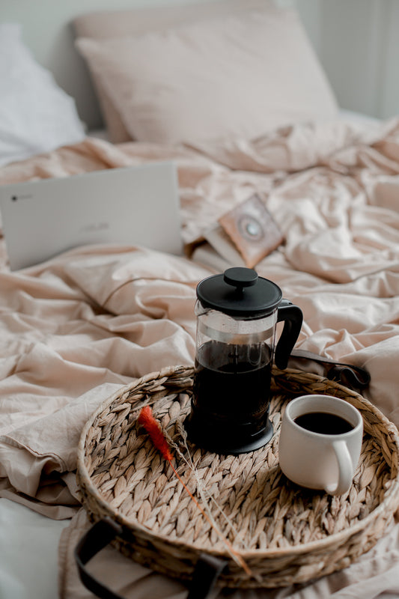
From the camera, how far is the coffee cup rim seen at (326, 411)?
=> Estimated at 106.9 cm.
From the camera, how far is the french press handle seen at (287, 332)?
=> Estimated at 113.5 cm.
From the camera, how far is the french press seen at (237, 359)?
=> Estimated at 110.0 cm.
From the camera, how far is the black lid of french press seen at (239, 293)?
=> Estimated at 104.8 cm.
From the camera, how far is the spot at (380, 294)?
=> Estimated at 150.1 cm.
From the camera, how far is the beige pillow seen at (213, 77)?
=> Estimated at 227.0 cm.
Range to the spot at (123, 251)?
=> The camera is 162.7 cm from the spot at (123, 251).
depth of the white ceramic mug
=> About 100.0 cm.
